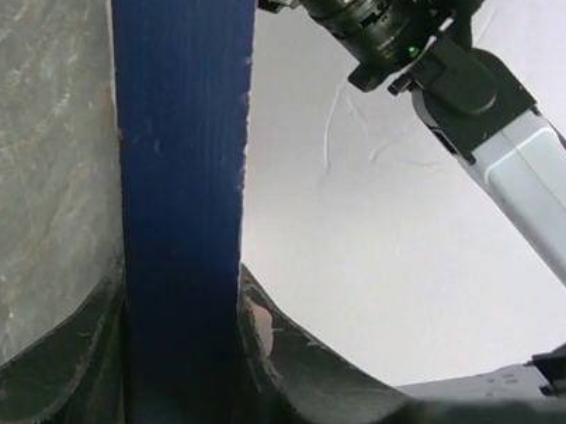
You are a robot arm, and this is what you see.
### Next: the point at (283, 330) or the point at (10, 179), which is closer to the camera? Return JSON.
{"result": "point at (283, 330)"}

### What's the depth to the point at (266, 98) (m)? A rough figure will do. Return JSON.
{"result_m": 0.67}

### What distance is the point at (410, 423) from the camera at (m)? A rough figure will do. Return JSON.
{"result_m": 0.04}

